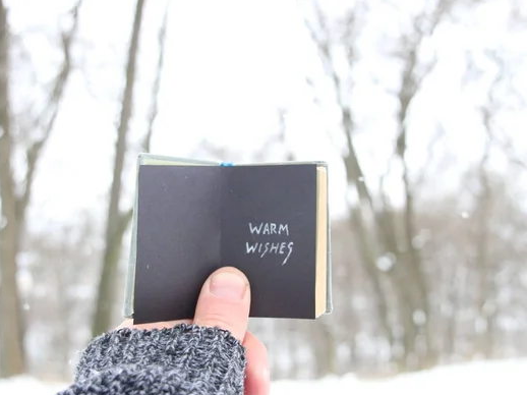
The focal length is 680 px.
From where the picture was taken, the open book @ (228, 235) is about 291 millimetres away.
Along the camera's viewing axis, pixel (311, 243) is 291 millimetres out.
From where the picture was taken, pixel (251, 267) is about 291 millimetres away.
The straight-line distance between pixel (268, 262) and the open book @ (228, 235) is 20 millimetres.
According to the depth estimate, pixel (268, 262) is 292 millimetres from the camera.
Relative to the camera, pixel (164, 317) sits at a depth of 282 millimetres.
